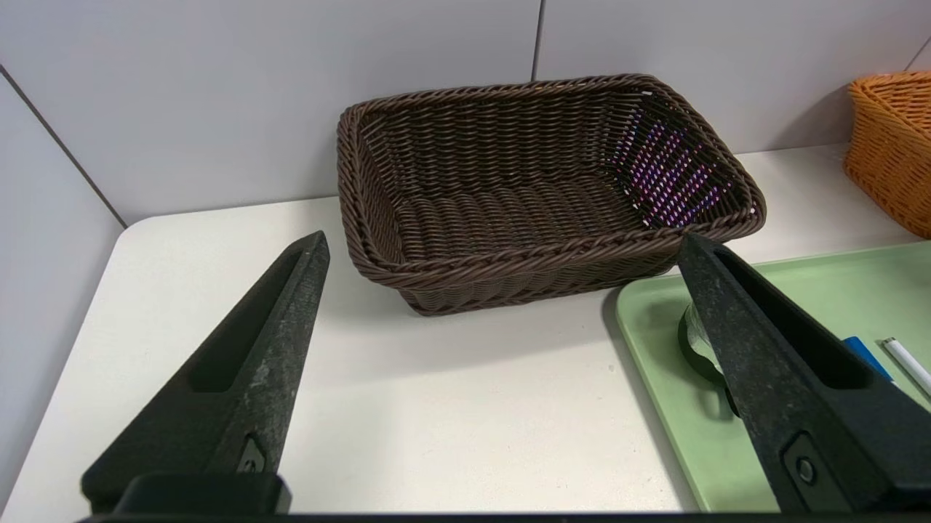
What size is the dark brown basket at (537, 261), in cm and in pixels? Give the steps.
Real size ≈ 29.9 cm
Edge pixels: (342, 216), (736, 159)
Apparent size = √((736 − 342)² + (216 − 159)²) = 398 px
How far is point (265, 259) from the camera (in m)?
0.42
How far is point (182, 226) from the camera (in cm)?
45.0
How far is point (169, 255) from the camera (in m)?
0.42
